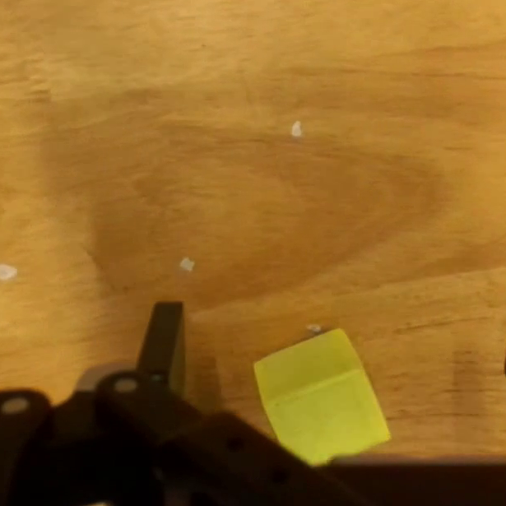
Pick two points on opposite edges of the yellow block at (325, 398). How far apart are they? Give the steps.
Real size ≈ 3.3 cm
Opposite edges: (270, 421), (368, 381)
Apparent size = √((368 - 270)² + (421 - 381)²) = 106 px
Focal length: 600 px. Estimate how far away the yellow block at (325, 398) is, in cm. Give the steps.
Distance = focal length × real size / apparent size = 600 × 3.3 / 106 = 18.7 cm
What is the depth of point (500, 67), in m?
0.197
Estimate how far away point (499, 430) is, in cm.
22.3
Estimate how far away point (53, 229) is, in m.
0.204
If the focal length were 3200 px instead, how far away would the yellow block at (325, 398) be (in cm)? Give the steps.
Distance = focal length × real size / apparent size = 3200 × 3.3 / 106 = 99.6 cm
